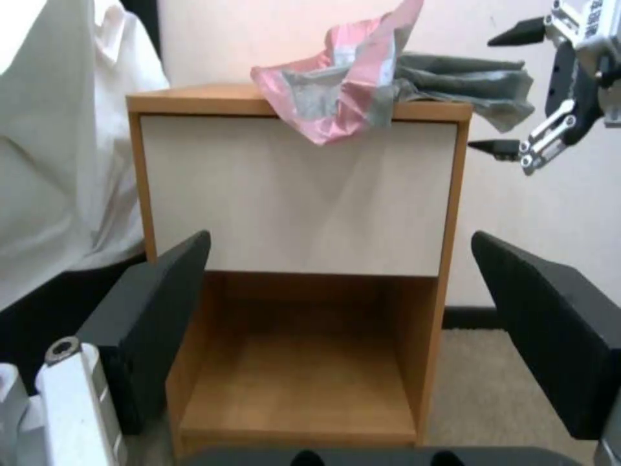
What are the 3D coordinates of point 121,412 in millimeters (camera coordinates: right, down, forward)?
(-46, 33, 77)

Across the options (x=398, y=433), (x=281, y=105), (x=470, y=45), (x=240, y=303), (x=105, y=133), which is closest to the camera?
(x=281, y=105)

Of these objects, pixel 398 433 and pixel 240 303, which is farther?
pixel 240 303

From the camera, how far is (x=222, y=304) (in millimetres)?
724

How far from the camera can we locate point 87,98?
237 millimetres

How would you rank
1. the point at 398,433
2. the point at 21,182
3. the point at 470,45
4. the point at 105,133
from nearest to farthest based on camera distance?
the point at 21,182, the point at 105,133, the point at 398,433, the point at 470,45

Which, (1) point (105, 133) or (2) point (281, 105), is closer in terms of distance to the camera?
(2) point (281, 105)

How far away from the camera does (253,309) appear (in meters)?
0.743

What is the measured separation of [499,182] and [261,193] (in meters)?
0.550

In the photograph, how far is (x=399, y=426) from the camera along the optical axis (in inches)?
20.09

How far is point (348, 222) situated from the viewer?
0.380 m

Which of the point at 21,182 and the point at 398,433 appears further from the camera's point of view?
the point at 398,433

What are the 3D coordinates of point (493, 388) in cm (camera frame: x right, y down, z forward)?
(39.1, 24.8, 67.3)

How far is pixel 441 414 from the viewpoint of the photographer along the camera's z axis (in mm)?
625

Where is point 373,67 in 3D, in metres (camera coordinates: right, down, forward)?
(0.054, -0.107, 0.272)

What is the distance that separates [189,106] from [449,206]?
1.015ft

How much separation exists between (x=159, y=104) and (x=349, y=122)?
21.1cm

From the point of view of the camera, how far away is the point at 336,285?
2.507ft

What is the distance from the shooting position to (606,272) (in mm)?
703

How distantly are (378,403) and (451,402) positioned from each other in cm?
20.2

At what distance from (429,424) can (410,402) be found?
12.2 centimetres

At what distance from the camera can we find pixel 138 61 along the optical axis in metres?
0.511

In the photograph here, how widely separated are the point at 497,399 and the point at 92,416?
76.3cm
